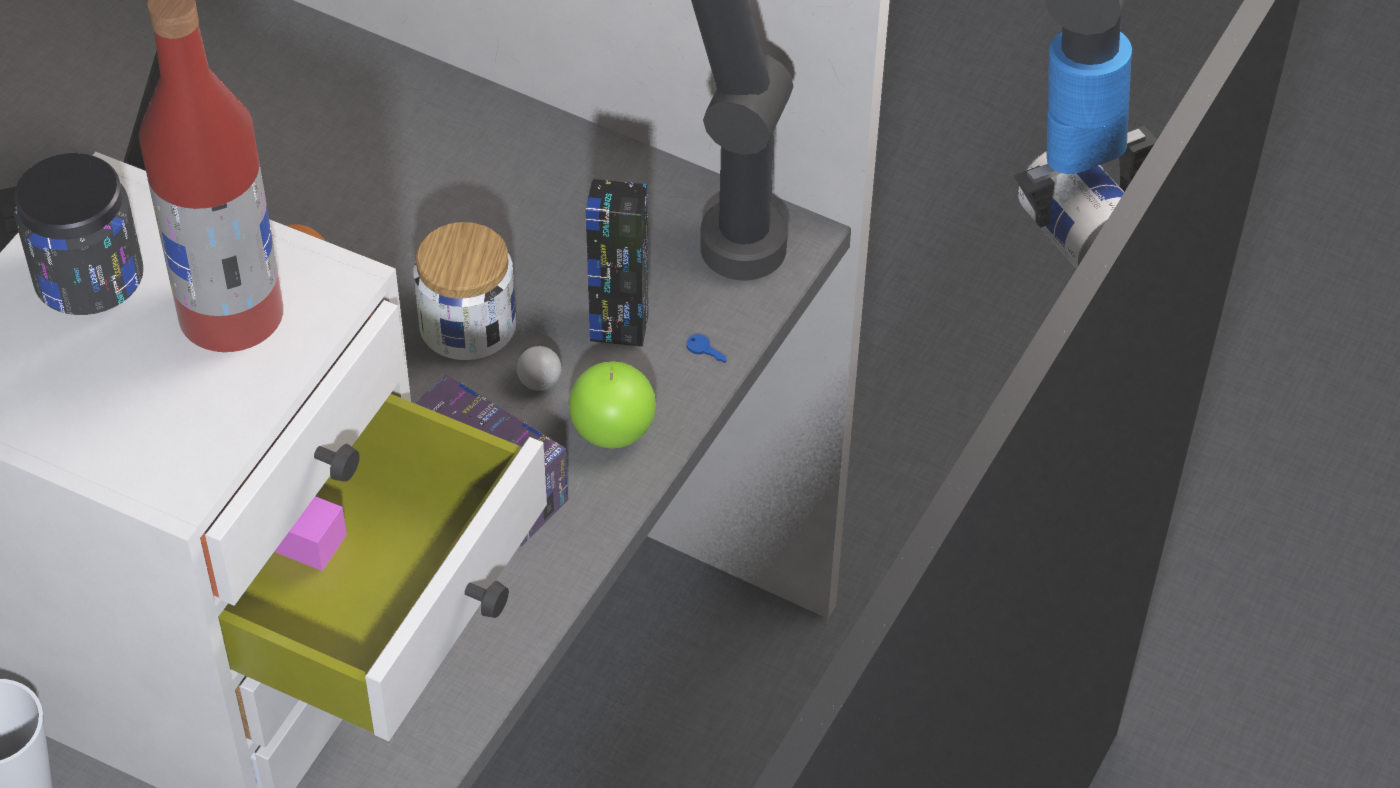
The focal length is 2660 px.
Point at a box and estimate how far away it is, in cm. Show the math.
Location: (617, 261)
Edges: (587, 263), (647, 263)
Size in the image = 647 - 587 = 60 px
Physical size ~ 5.3 cm
Depth = focal length * physical size / size in the image = 2660 * 5.3 / 60 = 235.0 cm
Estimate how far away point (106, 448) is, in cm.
184.7
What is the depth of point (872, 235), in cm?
339.4
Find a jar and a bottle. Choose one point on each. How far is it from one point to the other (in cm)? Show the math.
Jar: pixel (78, 234), depth ~ 185.7 cm
Bottle: pixel (207, 193), depth ~ 177.7 cm
Gap in the image plane ~ 10.7 cm
Depth gap = 185.7 - 177.7 = 8.0 cm
Total distance = sqrt(gap in the image plane**2 + depth gap**2) = sqrt(10.7**2 + 8.0**2) = 13.4 cm
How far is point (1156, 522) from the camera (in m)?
2.54
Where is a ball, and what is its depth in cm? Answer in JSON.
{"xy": [539, 368], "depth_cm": 236.1}
